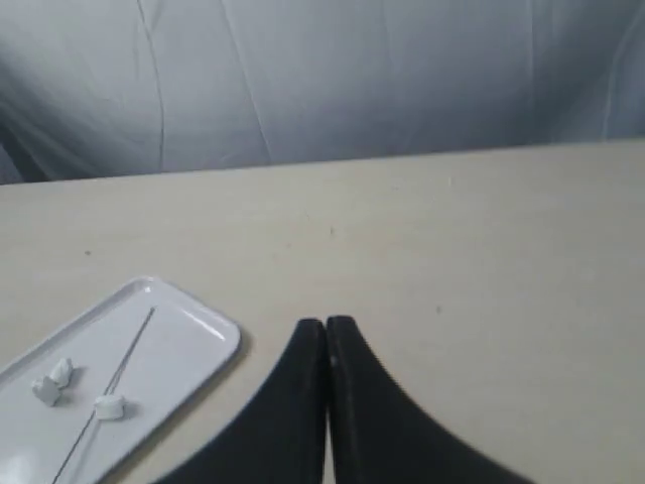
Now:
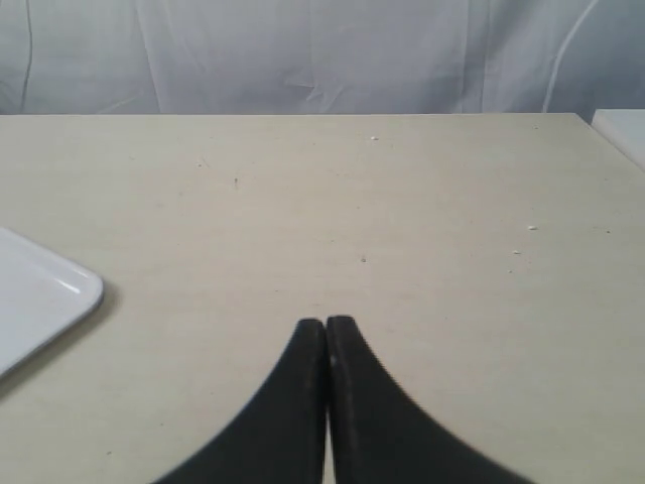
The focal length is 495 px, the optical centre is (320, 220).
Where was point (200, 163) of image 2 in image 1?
[302, 216]
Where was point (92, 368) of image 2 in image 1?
[237, 401]
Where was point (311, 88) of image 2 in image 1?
[396, 129]
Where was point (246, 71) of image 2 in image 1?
[337, 119]
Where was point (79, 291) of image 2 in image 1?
[224, 339]
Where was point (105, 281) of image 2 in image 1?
[241, 329]
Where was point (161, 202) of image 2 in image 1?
[275, 255]
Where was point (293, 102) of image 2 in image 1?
[380, 142]
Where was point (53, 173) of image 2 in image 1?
[193, 231]
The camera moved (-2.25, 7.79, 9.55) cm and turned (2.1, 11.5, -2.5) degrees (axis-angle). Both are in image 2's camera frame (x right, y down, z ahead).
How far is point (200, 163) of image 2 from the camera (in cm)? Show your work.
Same point in image 1: (302, 216)
Lens distortion: small
With the camera's turn undone = (302, 216) rotated by (-2.1, -11.5, 2.5) degrees = (200, 231)
Shift in y = 231 − 163 = 68 px
Pixels from centre = 231 − 220 = 11 px
Depth = (focal length × move down − pixels from centre × move ahead) / shift = (495 × 7.79 − 11 × 9.55) / 68 = (3856.05 − 105.05) / 68 = 3751 / 68 = 55.2 cm
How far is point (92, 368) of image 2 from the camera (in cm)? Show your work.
Same point in image 1: (237, 401)
Lens distortion: small
With the camera's turn undone = (237, 401) rotated by (-2.1, -11.5, 2.5) degrees = (119, 427)
Shift in y = 427 − 368 = 59 px
Pixels from centre = 427 − 220 = 207 px
Depth = (focal length × move down − pixels from centre × move ahead) / shift = (495 × 7.79 − 207 × 9.55) / 59 = (3856.05 − 1976.85) / 59 = 1879.2 / 59 = 31.9 cm
